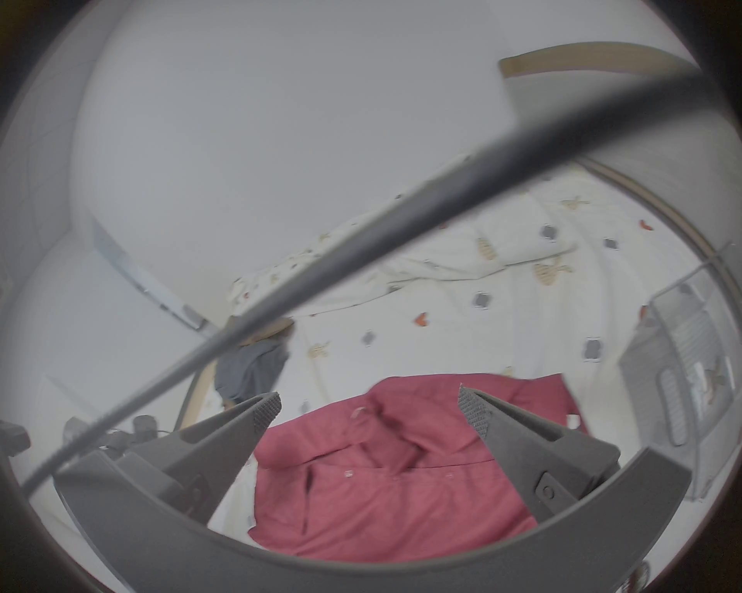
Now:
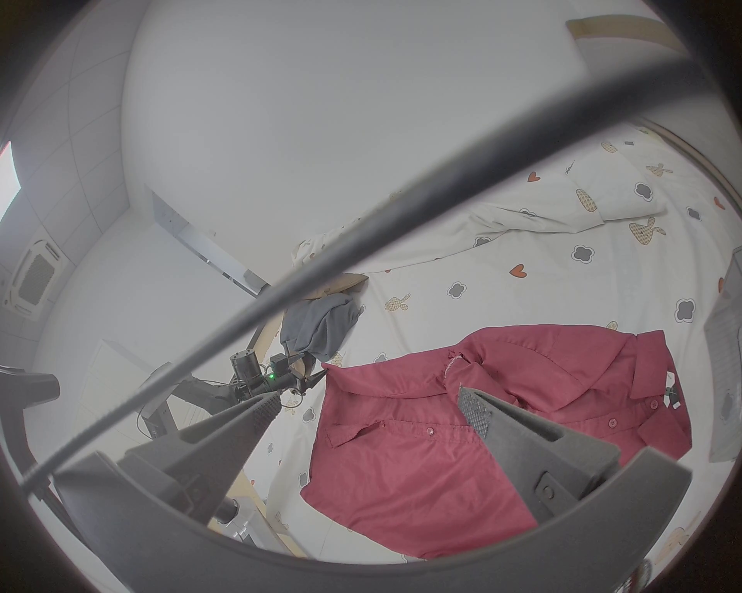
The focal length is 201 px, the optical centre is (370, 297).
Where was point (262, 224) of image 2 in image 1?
[198, 259]
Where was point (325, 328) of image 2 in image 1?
[254, 376]
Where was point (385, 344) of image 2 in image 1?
[308, 391]
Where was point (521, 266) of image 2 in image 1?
[423, 315]
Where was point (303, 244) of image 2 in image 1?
[238, 281]
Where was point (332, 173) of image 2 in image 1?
[264, 212]
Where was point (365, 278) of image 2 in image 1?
[292, 322]
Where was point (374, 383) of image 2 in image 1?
[298, 430]
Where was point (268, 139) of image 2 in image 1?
[204, 175]
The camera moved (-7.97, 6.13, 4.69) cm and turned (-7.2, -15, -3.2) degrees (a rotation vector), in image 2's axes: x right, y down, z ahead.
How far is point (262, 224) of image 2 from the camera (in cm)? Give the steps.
In image 1: (198, 259)
Lens distortion: too large to triangulate
Estimated depth ≈ 146.2 cm
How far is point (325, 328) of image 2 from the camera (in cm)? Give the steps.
In image 1: (254, 376)
Lens distortion: too large to triangulate
Estimated depth ≈ 61.7 cm
